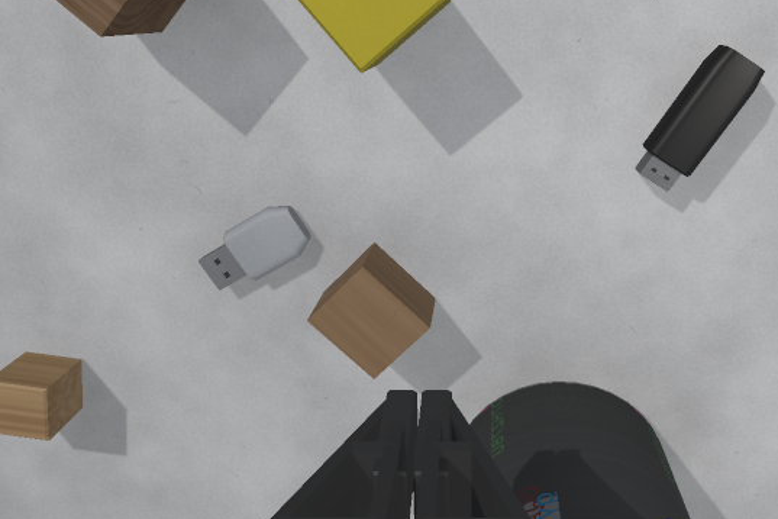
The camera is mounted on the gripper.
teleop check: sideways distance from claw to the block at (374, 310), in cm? Left 1.8 cm
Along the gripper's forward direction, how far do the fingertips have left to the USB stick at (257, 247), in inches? Around 3.0 in
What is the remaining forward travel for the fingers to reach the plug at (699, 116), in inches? Around 2.6 in
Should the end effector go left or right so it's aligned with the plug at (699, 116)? Right
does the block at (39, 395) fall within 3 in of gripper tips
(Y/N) N
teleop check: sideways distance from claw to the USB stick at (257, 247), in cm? Left 5.7 cm
